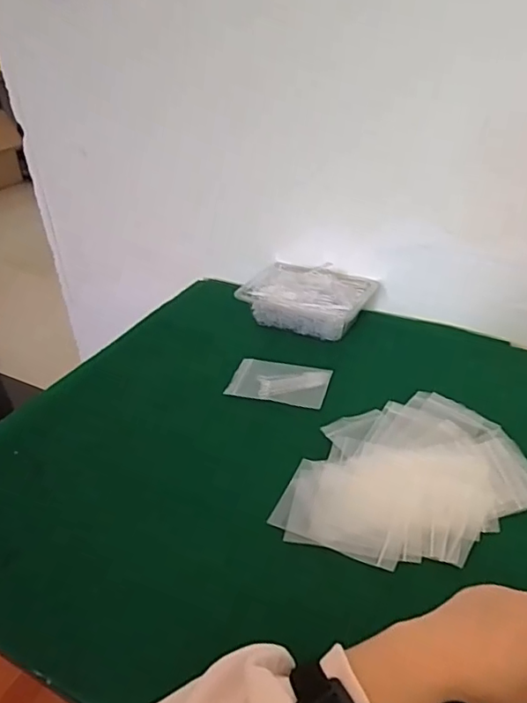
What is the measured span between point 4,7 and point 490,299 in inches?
32.82

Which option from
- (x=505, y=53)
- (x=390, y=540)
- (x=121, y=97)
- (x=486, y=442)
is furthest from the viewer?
(x=121, y=97)

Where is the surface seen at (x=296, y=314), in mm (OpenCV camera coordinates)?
(45, -51, 766)

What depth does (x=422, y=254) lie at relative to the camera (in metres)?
0.775

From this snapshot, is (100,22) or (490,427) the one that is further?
(100,22)

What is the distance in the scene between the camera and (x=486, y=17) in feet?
2.072

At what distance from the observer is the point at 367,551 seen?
1.600 ft

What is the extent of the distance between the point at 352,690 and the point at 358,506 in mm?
200

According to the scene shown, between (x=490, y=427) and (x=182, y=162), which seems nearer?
(x=490, y=427)

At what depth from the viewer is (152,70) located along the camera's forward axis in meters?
0.834

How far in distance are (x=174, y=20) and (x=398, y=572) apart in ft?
2.503

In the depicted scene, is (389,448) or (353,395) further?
(353,395)

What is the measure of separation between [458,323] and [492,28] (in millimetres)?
357

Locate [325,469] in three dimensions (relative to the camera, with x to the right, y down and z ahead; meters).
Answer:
(0.062, 0.119, 0.563)

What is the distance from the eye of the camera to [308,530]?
1.667 ft

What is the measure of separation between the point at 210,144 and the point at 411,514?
645 mm

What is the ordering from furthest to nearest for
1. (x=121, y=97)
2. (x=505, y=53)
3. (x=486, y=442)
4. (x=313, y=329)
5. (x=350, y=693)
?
(x=121, y=97) → (x=313, y=329) → (x=505, y=53) → (x=486, y=442) → (x=350, y=693)

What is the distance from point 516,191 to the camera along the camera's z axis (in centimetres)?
68.7

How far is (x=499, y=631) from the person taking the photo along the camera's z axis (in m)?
0.361

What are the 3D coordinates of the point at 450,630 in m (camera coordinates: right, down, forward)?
(0.122, 0.182, 0.364)

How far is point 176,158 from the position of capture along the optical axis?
95.2cm

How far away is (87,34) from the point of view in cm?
83.1

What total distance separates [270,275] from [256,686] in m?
0.610
